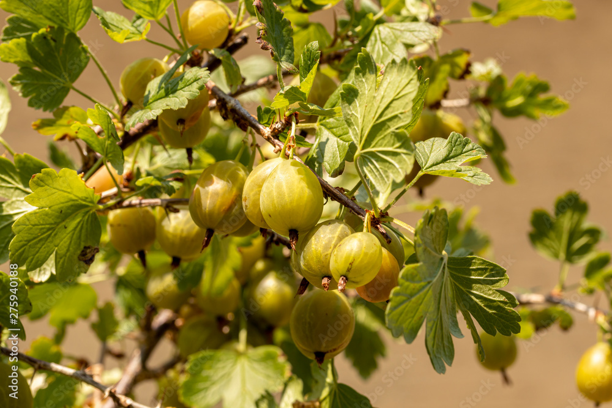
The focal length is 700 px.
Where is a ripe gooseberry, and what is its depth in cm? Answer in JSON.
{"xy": [291, 199], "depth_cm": 17.5}
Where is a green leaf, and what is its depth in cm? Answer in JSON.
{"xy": [448, 294], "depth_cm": 18.3}
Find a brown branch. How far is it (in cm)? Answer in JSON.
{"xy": [270, 136], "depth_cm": 19.5}
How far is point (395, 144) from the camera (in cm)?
17.0
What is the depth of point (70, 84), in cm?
23.7
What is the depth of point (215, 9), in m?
0.23
